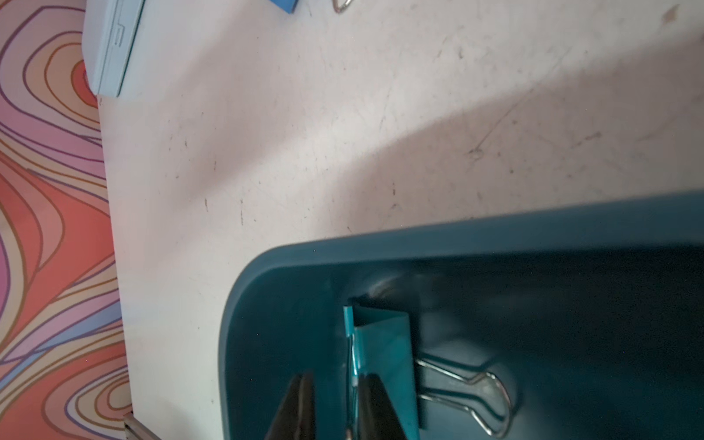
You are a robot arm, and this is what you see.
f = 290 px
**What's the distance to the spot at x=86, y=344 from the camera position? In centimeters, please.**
Maybe 43.9 cm.

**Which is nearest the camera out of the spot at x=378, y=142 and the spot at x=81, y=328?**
I'd say the spot at x=378, y=142.

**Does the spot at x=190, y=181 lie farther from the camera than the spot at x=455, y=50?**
yes

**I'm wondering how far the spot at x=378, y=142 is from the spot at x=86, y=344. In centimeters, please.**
The distance is about 56.4 cm.

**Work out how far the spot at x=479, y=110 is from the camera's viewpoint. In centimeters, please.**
The camera is 10.8 cm from the spot at x=479, y=110.

